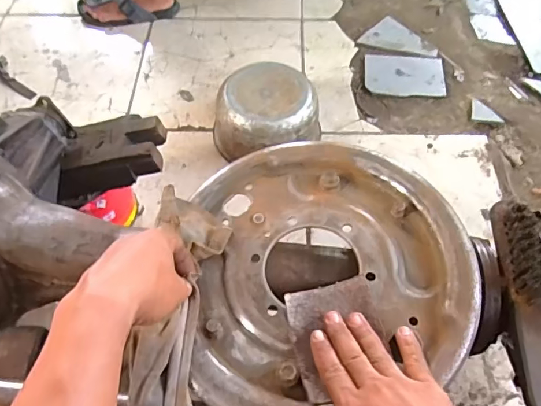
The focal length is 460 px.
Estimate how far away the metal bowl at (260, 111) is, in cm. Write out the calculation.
Edge pixels: (214, 112), (319, 112)
Physical size ~ 21.8 cm
Size in pixels = 319 - 214 = 105 px
Distance from the camera = focal length * physical size / size in pixels = 460 * 21.8 / 105 = 95.5 cm
